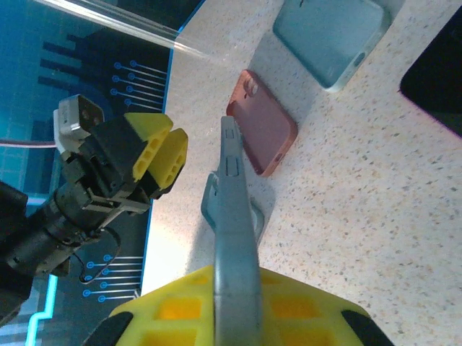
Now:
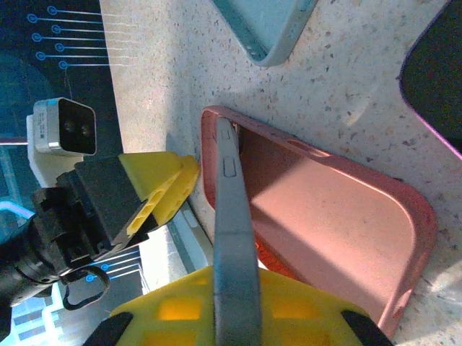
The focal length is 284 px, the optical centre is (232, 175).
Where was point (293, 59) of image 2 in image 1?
[345, 89]
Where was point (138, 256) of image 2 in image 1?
[137, 282]
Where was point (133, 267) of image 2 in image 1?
[129, 293]
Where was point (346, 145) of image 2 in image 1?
[371, 124]
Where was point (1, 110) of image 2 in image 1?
hidden
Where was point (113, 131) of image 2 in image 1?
hidden
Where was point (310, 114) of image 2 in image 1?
[352, 114]
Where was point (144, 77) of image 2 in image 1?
[211, 112]
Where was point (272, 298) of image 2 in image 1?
on the gripper
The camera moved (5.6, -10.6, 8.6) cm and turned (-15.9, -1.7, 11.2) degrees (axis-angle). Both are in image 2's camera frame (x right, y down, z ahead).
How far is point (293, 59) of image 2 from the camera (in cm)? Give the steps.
In image 1: (345, 89)
Lens distortion: small
Without the rotation = (345, 89) rotated by (15.9, 1.7, -11.2) degrees = (342, -35)
Parallax in y = -35 − 59 = -94 px
Pixels from centre = -35 − 175 = -210 px
Depth = (focal length × move down − pixels from centre × move ahead) / parallax = (284 × (-10.6) − (-210) × 8.6) / (-94) = (-3010.4 − (-1806)) / (-94) = -1204.4 / (-94) = 12.8 cm
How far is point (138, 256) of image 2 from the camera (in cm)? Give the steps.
In image 1: (137, 282)
Lens distortion: small
Without the rotation = (137, 282) rotated by (15.9, 1.7, -11.2) degrees = (166, 213)
Parallax in y = 213 − 256 = -43 px
Pixels from centre = 213 − 175 = 38 px
Depth = (focal length × move down − pixels from centre × move ahead) / parallax = (284 × (-10.6) − 38 × 8.6) / (-43) = (-3010.4 − 326.8) / (-43) = -3337.2 / (-43) = 77.6 cm
